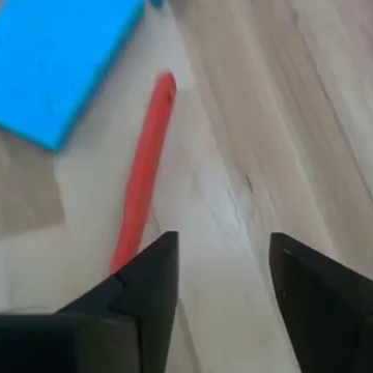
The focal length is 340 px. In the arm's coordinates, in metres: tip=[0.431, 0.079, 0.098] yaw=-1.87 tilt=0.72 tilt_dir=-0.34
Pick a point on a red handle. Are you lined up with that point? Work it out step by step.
Red handle: pixel (143, 176)
Spot straight below the gripper: (209, 272)
Error right in the image ~ -0.036 m
Error up in the image ~ 0.049 m
Image right, in the arm's axes = (cos(yaw), sin(yaw)) = (cos(-1.87), sin(-1.87)) = (-0.295, -0.956)
Image up, in the arm's axes = (-sin(yaw), cos(yaw)) = (0.956, -0.295)
Move = error right * image right + error up * image up = -0.036 * (-0.295, -0.956) + 0.049 * (0.956, -0.295) = (0.057, 0.020) m
Target = tip + move = (0.431, 0.079) + (0.057, 0.020) = (0.488, 0.099) m
Length of the move = sqrt(0.057**2 + 0.020**2) = 0.060 m
Lined up (within 0.02 m)? 0.060 >= 0.02, so no
